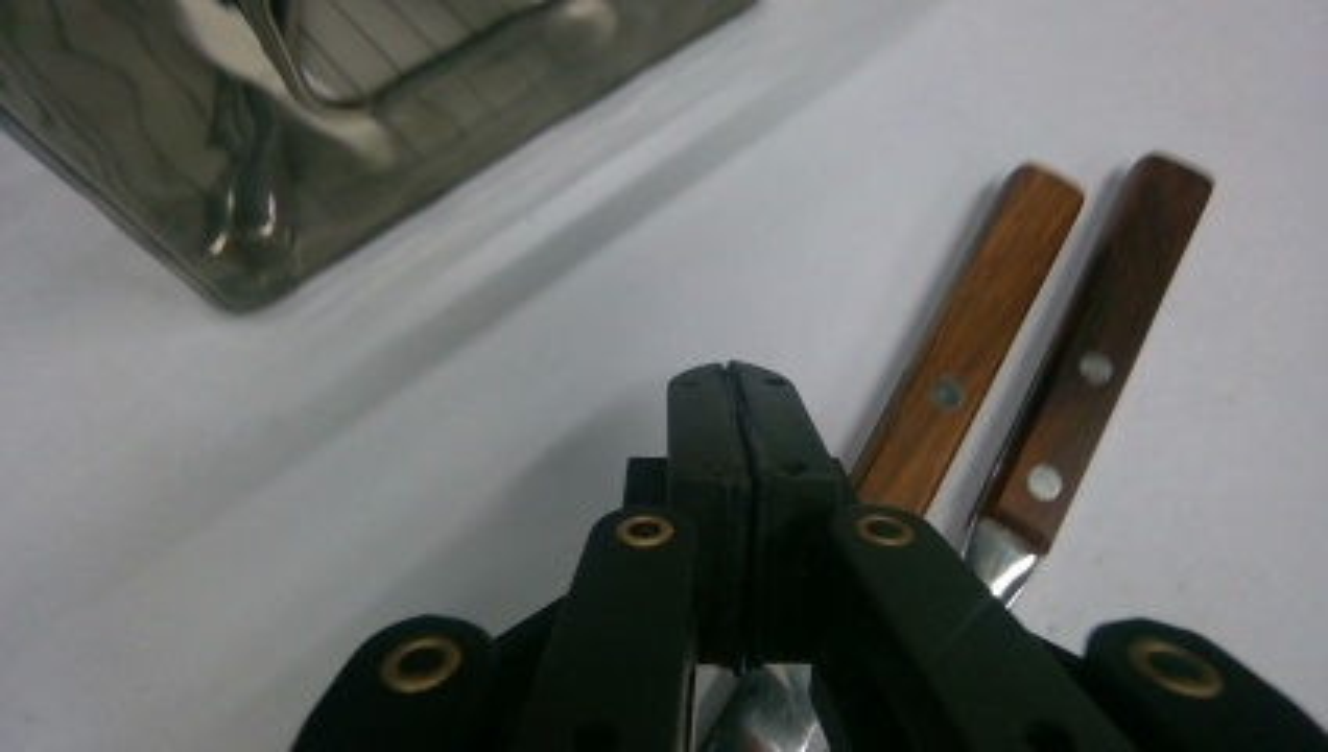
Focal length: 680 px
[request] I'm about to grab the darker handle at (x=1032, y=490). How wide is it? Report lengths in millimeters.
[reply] roughly 14 millimetres
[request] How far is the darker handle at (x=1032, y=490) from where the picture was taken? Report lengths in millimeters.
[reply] roughly 118 millimetres
